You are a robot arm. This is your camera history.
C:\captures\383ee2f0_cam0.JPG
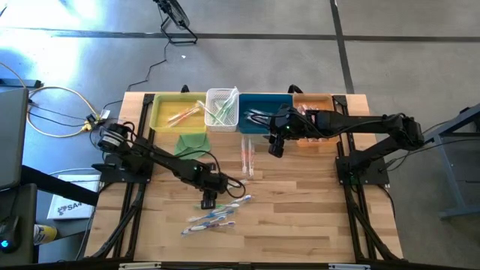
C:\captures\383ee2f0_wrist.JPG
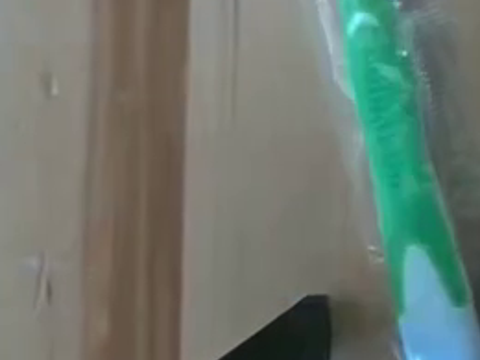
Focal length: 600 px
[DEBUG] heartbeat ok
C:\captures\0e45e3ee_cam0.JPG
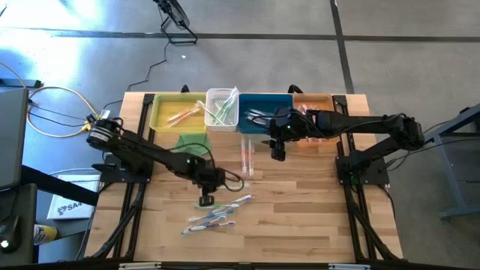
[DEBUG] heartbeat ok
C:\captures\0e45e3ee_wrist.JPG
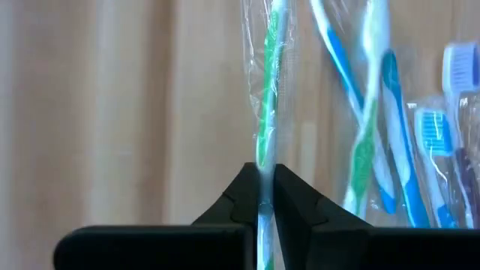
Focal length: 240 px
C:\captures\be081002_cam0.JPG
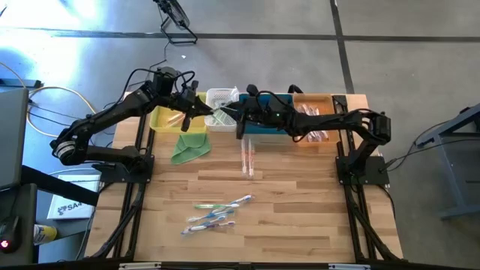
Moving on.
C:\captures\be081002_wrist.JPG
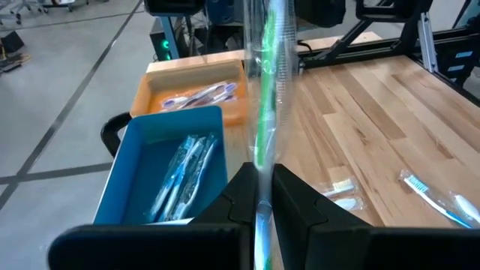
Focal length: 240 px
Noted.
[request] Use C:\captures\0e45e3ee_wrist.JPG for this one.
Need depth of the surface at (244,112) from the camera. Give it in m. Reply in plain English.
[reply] Close to 0.143 m.
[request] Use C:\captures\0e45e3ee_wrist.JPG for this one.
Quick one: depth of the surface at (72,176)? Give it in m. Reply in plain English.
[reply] Roughly 0.132 m.
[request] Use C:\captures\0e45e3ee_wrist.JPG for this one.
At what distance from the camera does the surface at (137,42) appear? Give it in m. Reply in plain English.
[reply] 0.135 m, roughly.
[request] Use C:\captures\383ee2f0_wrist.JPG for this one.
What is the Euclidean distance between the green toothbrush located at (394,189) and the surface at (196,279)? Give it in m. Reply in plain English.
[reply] About 0.038 m apart.
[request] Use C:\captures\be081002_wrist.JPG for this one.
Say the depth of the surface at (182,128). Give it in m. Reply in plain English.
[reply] 0.504 m.
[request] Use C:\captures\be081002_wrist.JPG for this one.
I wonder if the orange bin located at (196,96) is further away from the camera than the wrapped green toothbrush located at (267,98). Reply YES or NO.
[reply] YES
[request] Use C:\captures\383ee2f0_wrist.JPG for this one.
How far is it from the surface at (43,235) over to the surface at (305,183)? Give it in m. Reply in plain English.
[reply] approx 0.046 m
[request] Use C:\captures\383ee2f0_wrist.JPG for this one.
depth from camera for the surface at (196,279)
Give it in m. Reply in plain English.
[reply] 0.108 m, roughly.
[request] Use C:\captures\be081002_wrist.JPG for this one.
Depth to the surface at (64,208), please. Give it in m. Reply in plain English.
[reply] That's 1.454 m.
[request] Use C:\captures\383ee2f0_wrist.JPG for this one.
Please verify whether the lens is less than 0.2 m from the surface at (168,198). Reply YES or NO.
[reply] YES
